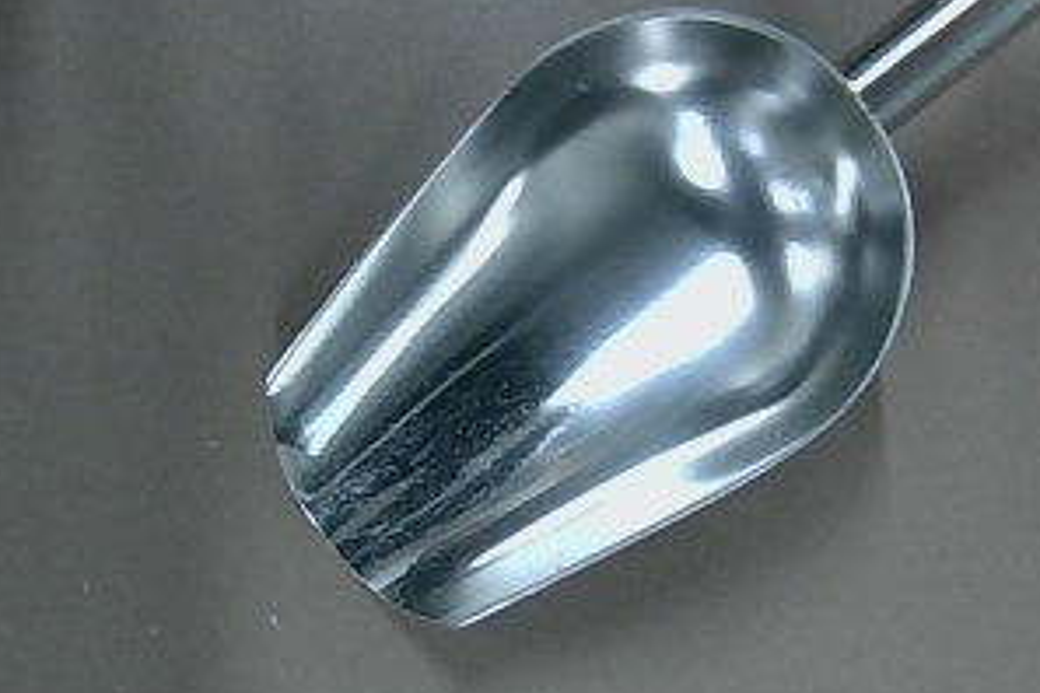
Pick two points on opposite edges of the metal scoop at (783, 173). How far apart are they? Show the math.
True span ≈ 8.1 cm
Edges: (615, 17), (908, 289)
Span in the image = √((908 - 615)² + (289 - 17)²) = 400 px
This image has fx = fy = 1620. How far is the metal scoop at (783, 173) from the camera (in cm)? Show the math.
Depth = focal length × true span / span in the image = 1620 × 8.1 / 400 = 32.8 cm
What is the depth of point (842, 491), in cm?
36.9
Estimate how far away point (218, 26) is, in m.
0.37
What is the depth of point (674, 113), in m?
0.34
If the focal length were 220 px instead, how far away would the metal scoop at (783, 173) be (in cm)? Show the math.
Depth = focal length × true span / span in the image = 220 × 8.1 / 400 = 4.5 cm
